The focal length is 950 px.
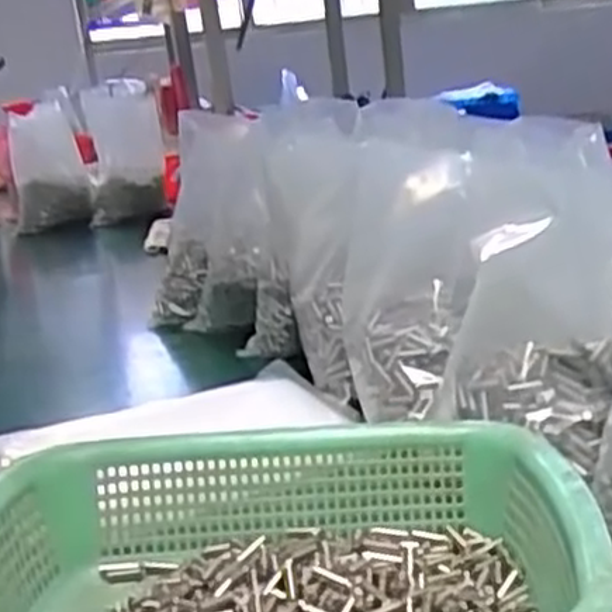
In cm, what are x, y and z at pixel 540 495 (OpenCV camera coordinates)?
(12.0, 9.7, 47.7)

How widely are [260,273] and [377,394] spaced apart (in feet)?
0.872

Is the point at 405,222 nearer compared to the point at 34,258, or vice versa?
the point at 405,222

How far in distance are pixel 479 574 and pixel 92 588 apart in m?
0.211

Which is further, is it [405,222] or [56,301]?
[56,301]

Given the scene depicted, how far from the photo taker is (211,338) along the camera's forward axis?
1031mm

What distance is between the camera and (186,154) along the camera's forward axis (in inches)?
43.08

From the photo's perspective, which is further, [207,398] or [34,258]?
[34,258]

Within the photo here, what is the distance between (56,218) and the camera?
175.8 cm

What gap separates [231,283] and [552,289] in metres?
0.469

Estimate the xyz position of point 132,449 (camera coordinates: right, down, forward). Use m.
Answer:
(-0.096, 0.081, 0.552)

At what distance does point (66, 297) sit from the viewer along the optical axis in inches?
55.33

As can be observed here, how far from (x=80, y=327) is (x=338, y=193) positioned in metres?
0.722

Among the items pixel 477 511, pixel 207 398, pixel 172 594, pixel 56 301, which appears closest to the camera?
pixel 172 594

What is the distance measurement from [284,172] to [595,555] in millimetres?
541

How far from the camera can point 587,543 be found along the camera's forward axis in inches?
15.62

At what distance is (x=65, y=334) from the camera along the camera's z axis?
1424 millimetres

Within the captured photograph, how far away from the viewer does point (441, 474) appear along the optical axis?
0.545 m

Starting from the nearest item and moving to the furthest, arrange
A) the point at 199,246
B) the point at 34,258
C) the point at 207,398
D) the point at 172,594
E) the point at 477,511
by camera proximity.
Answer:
the point at 172,594 < the point at 477,511 < the point at 207,398 < the point at 199,246 < the point at 34,258

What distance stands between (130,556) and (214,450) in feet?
0.249

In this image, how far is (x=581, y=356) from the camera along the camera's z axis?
55.0 cm

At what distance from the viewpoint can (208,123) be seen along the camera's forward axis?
3.595 feet

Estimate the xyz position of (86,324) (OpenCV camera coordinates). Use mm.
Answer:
(-311, 26, 1412)
